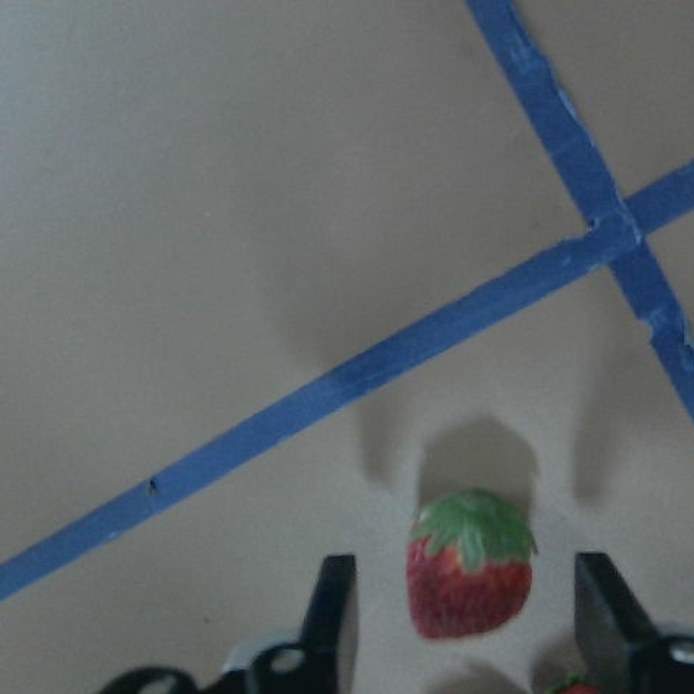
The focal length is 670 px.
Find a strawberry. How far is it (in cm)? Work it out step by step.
Position in the image: (472, 541)
Edges: (471, 490), (471, 633)
Size in pixels = 633 - 490 = 143 px
Actual size ≈ 3.3 cm
Depth = focal length * actual size / size in pixels = 670 * 3.3 / 143 = 15.5 cm
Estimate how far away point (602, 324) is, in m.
0.159
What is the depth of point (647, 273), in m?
0.155
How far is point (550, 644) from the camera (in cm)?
18.3
